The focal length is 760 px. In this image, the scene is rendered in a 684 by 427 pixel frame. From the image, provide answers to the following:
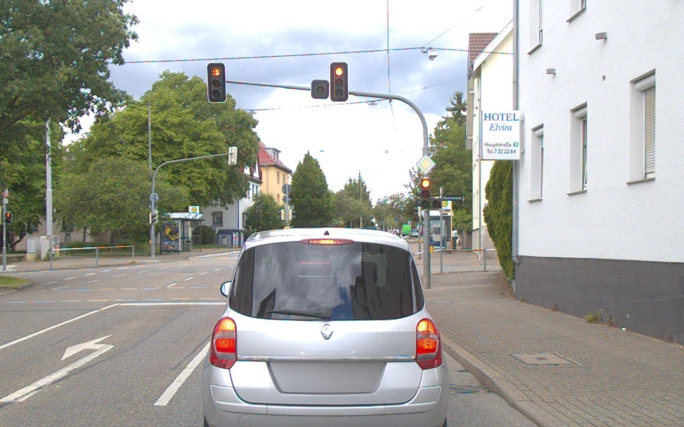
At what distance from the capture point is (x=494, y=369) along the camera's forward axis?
8242mm

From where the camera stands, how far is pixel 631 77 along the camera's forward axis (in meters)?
11.2

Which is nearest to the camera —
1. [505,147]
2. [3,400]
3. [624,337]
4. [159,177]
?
[3,400]

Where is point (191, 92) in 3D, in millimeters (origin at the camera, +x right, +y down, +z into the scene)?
(-13391, -10317, 67837)

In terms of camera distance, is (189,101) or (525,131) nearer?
(525,131)

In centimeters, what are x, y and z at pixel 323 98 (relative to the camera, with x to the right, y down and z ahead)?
(-53, -308, 2141)

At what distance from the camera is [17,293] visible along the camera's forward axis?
2169cm

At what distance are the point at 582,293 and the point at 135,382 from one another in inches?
322

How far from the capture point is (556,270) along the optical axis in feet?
46.9

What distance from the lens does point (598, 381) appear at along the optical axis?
754 centimetres

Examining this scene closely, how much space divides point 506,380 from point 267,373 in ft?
12.4

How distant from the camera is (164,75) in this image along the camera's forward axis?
72.5 meters

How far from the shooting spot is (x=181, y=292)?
20546 mm

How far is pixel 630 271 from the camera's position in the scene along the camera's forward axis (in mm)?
11197

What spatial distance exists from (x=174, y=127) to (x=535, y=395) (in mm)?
58702

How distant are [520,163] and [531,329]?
593 cm

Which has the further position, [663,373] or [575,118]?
[575,118]

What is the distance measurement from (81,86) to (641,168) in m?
22.0

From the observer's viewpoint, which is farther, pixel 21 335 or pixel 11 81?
pixel 11 81

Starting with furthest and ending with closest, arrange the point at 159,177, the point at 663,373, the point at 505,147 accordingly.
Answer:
the point at 159,177 > the point at 505,147 > the point at 663,373

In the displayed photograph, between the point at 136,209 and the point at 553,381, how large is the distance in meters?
43.7

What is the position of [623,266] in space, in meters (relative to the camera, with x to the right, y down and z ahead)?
(4.23, 0.76, 11.45)

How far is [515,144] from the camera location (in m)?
16.2
